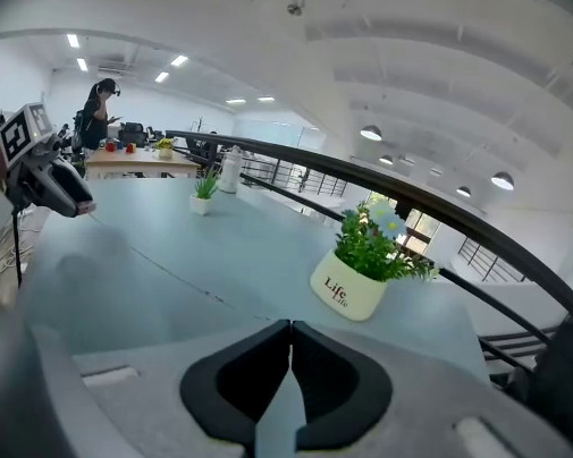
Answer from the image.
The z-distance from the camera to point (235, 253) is 327 millimetres.
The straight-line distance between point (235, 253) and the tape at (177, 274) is 118 millimetres.
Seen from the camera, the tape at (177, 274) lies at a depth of 230 millimetres.
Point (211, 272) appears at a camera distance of 259 millimetres.
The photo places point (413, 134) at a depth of 4054 millimetres.
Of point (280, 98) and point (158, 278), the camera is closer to point (158, 278).
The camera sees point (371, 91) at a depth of 3435 millimetres.
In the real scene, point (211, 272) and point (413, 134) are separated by 6151 millimetres, point to point.
